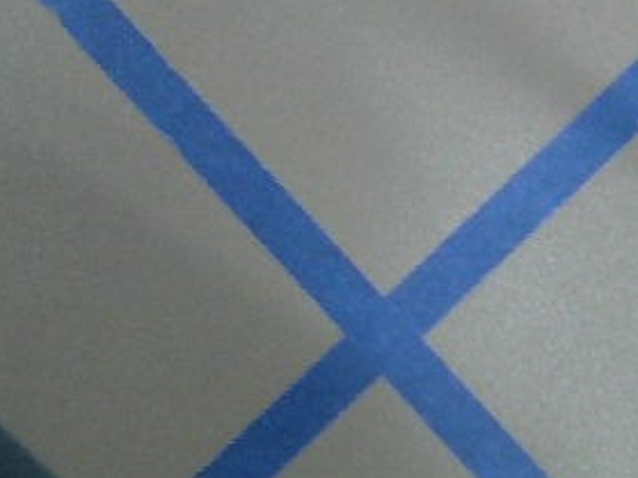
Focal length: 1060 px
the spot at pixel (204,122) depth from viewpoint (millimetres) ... 196
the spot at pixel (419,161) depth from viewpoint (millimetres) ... 202
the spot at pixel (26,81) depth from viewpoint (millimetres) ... 191
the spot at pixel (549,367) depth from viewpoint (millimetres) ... 205
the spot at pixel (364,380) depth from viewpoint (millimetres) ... 200
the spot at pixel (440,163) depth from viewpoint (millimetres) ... 202
